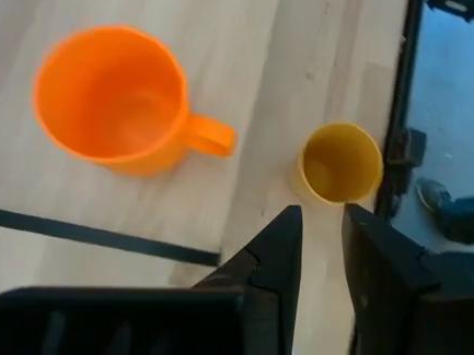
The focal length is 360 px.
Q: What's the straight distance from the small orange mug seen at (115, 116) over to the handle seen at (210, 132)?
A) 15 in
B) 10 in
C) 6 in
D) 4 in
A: D) 4 in
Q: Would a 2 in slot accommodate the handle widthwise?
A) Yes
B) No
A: A) Yes
